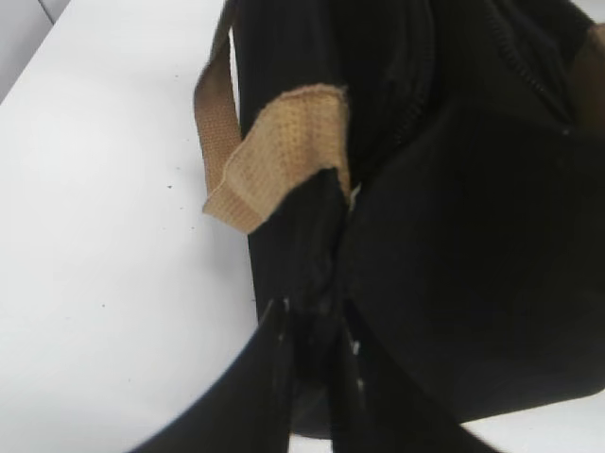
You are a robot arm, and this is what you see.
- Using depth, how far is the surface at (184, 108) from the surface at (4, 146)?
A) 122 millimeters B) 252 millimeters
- A
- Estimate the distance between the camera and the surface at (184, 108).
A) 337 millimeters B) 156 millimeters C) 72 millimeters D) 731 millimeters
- A
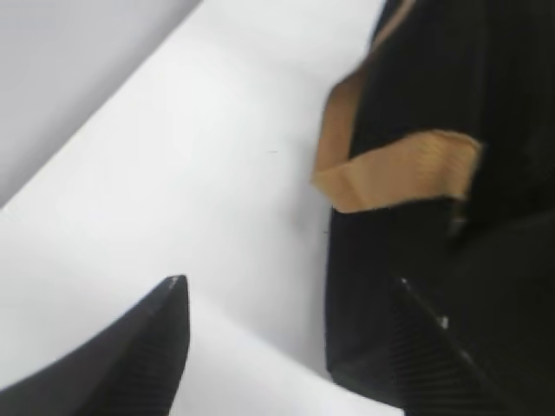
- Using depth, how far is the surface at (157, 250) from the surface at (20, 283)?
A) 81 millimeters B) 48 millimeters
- A
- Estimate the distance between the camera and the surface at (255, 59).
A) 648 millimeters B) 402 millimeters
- B
